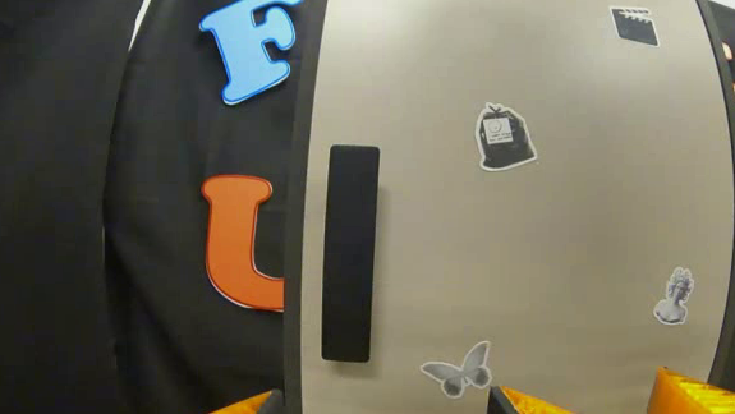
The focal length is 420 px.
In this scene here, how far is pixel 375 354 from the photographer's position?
25.6 cm

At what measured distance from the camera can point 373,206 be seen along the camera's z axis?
9.89 inches

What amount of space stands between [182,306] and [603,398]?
2.436 feet

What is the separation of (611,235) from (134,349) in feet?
2.965

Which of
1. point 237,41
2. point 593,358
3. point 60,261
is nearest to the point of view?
point 593,358

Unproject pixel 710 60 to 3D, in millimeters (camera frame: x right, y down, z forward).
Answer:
(313, -160, 256)

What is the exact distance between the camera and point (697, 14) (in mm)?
261

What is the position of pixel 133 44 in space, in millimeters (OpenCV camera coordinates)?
(-582, -455, 813)

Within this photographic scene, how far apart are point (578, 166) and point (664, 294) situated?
13.2 cm

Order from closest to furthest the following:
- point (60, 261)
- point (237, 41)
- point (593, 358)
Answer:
1. point (593, 358)
2. point (60, 261)
3. point (237, 41)

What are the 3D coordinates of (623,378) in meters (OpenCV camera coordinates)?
(0.192, 0.148, 0.240)

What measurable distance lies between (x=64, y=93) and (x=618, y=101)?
91.3 cm

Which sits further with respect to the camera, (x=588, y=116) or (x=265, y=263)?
(x=265, y=263)

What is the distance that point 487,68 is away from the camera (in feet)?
0.881

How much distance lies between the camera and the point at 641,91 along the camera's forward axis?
0.851 feet

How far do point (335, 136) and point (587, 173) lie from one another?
0.584 ft

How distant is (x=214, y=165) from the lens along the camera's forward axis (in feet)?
2.531

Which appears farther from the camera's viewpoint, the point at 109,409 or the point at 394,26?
the point at 109,409

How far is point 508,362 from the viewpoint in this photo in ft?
0.819

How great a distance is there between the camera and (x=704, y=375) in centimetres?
22.9

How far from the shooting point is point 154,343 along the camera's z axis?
2.437ft

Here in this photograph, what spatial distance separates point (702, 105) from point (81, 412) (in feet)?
3.710

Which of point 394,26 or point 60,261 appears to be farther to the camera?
point 60,261
